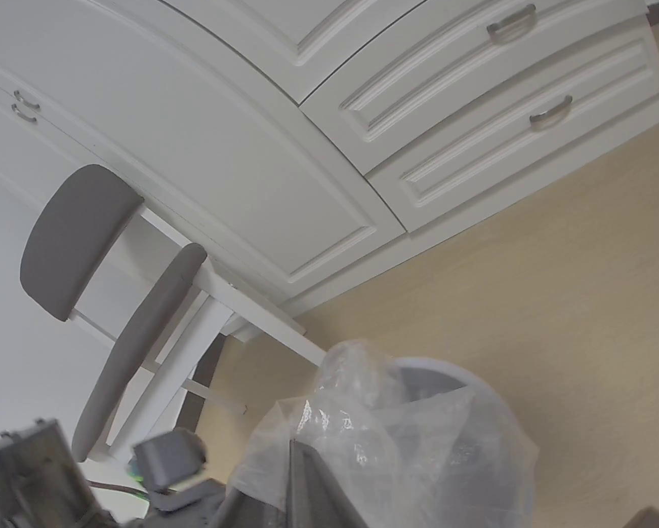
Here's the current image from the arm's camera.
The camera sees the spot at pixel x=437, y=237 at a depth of 64 centimeters.
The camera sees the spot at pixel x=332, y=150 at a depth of 52 centimeters.
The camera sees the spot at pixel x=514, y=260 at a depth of 48 centimeters.
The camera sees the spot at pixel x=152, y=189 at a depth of 56 centimeters.
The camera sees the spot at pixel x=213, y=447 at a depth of 70 centimeters.
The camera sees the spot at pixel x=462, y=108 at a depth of 44 centimeters.
